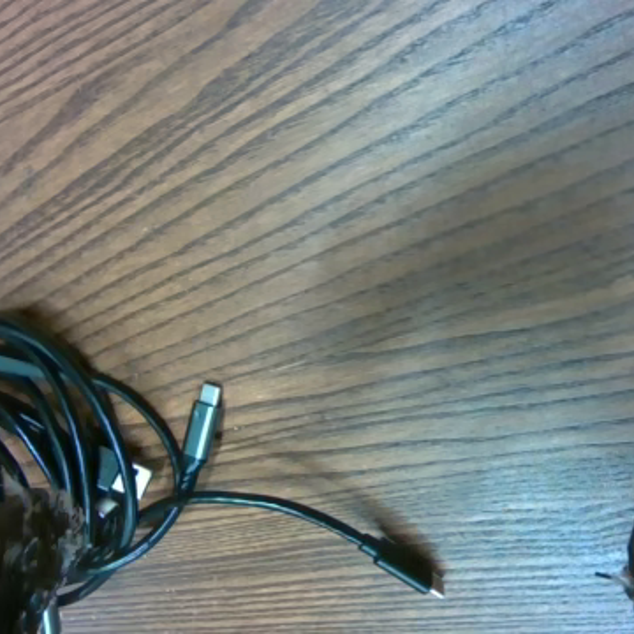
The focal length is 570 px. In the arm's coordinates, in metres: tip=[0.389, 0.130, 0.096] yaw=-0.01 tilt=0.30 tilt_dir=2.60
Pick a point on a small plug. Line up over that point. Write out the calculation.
Small plug: at (405, 571)
Spot straight below the gripper: (437, 335)
Offset right in the image ~ -0.006 m
Offset up in the image ~ -0.091 m
Image right, in the arm's axes = (cos(yaw), sin(yaw)) = (cos(-0.01), sin(-0.01)) = (1.000, -0.010)
Image up, in the arm's axes = (-sin(yaw), cos(yaw)) = (0.010, 1.000)
Move = offset right * image right + offset up * image up = -0.006 * (1.000, -0.010) + (-0.091) * (0.010, 1.000) = (-0.007, -0.091) m
Goal = tip + move = (0.389, 0.130) + (-0.007, -0.091) = (0.382, 0.039) m
Length of the move = sqrt((-0.007)**2 + (-0.091)**2) = 0.091 m
Lined up before moving (within 0.02 m)? 0.091 >= 0.02, so no
